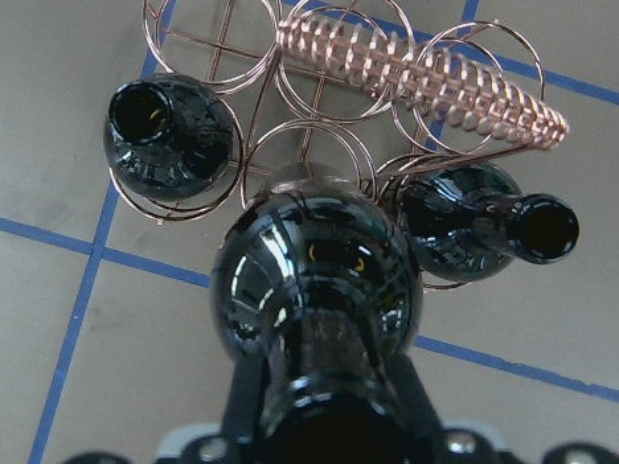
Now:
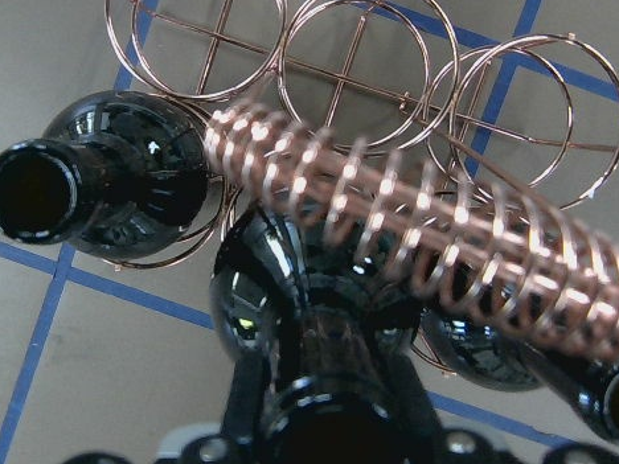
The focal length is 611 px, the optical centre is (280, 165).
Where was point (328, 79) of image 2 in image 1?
[312, 77]
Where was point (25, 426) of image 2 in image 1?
[69, 391]
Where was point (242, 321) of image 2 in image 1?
moved
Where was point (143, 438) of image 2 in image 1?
[171, 395]
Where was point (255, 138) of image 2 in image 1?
[302, 29]
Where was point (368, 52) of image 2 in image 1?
hidden
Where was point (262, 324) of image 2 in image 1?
moved
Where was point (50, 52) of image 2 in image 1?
[81, 67]
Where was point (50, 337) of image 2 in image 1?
[89, 310]
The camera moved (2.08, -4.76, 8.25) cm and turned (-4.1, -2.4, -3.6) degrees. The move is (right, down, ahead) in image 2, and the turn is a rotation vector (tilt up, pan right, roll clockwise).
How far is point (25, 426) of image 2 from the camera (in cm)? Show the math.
In image 1: (69, 391)
Lens distortion: small
Corrected for the turn = (69, 391) rotated by (4.1, 2.4, 3.6) degrees = (90, 328)
Disparity in y = 328 − 426 = -98 px
Pixels from centre = 328 − 165 = 163 px
Depth = (focal length × move down − pixels from centre × move ahead) / disparity = (611 × (-4.76) − 163 × 8.25) / (-98) = (-2908.36 − 1344.75) / (-98) = -4253.11 / (-98) = 43.4 cm
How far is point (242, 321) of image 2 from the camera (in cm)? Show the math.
In image 1: it moved, so can't triangulate
Depth by eye ≈ 19.5 cm
